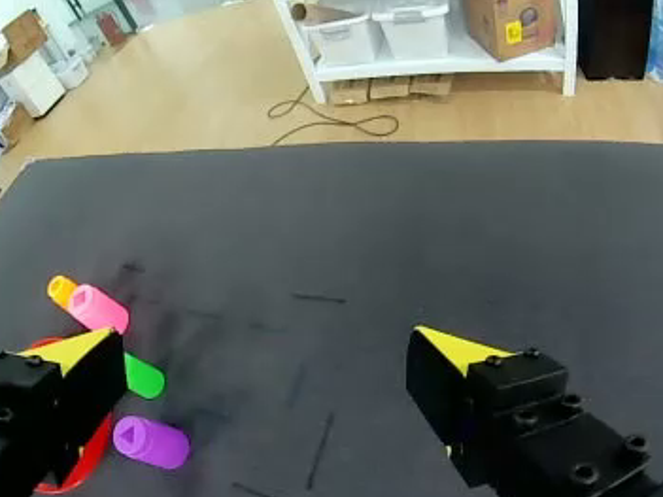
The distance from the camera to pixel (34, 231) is 519 millimetres.
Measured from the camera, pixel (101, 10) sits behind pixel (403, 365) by 3245 millimetres.
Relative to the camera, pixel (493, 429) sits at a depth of 75 millimetres.
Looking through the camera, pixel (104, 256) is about 431 millimetres away.
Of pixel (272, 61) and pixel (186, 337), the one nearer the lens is pixel (186, 337).
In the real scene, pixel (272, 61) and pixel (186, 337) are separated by 2144 millimetres, point to point.
